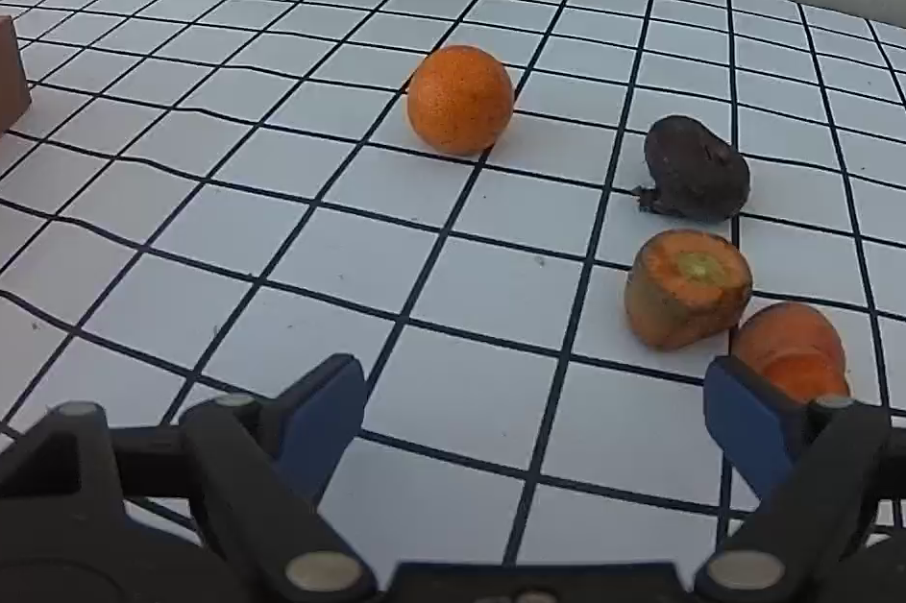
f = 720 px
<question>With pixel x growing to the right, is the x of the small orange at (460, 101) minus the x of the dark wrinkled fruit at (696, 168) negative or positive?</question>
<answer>negative</answer>
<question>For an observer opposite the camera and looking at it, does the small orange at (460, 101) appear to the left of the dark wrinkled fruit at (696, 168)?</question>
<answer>no</answer>
